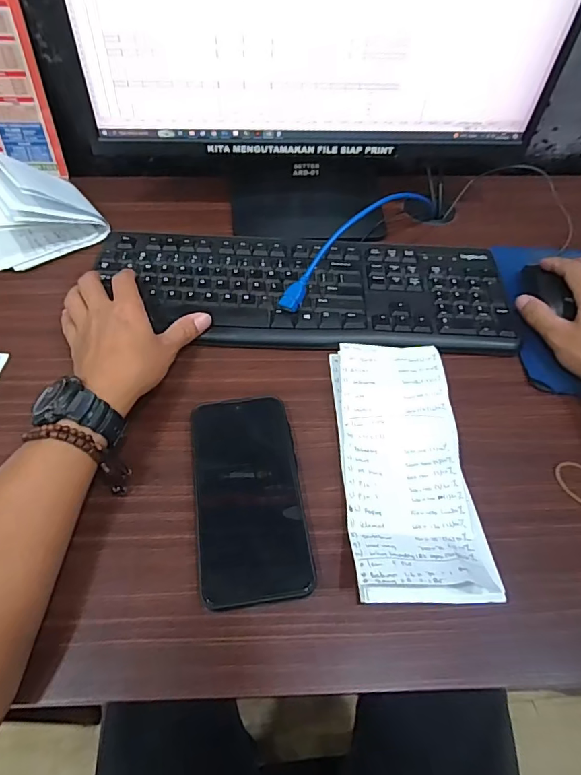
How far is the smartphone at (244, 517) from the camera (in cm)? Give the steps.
Opposite edges: (229, 400), (261, 604)
Physical size across the view ≈ 15.7 cm
Size in the image = √((261 − 229)² + (604 − 400)²) = 206 px
Focal length ≈ 460 px
Distance from the camera = focal length × physical size / size in the image = 460 × 15.7 / 206 = 35.1 cm
